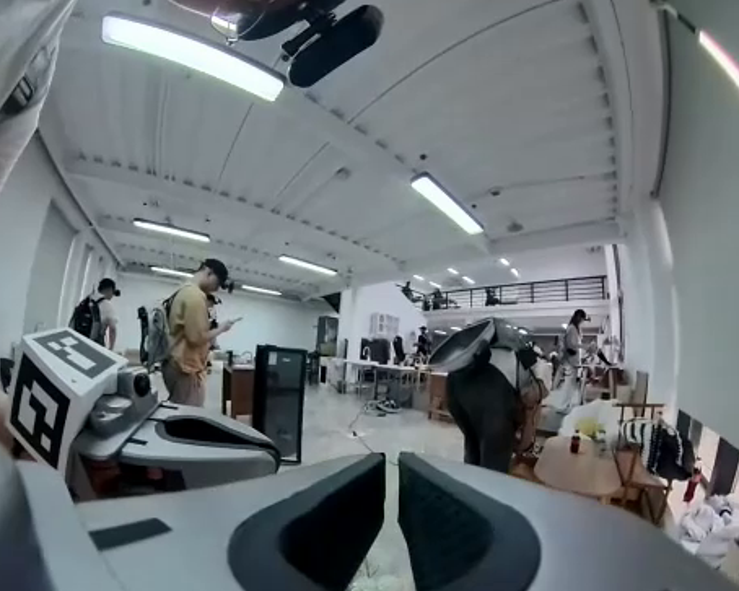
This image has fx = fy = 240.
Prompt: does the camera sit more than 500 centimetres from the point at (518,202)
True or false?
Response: False

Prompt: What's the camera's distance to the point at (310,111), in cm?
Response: 176.1 centimetres

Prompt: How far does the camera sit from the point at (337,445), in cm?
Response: 240.5 centimetres

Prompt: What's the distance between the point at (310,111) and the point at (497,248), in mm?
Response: 3152 millimetres

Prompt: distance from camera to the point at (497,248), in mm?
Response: 3574 millimetres

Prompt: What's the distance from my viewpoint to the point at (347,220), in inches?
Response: 145.1 inches

